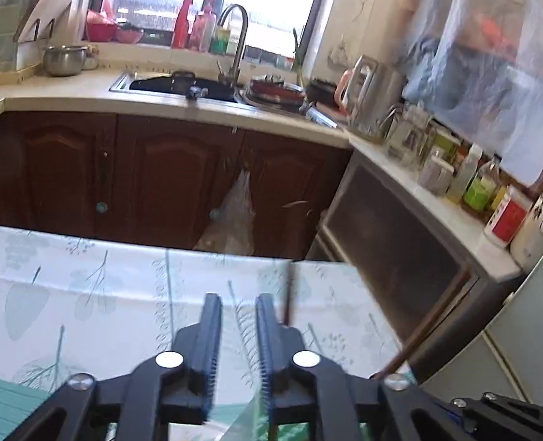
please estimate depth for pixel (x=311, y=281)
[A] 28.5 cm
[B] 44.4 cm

B

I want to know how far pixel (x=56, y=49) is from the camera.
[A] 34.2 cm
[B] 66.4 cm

B

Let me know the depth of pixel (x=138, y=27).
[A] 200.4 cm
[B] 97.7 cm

B

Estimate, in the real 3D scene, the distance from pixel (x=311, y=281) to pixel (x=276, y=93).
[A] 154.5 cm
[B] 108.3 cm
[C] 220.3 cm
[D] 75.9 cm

D

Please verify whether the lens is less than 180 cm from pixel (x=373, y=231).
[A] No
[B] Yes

B

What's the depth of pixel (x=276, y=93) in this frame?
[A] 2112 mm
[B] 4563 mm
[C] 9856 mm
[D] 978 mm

D

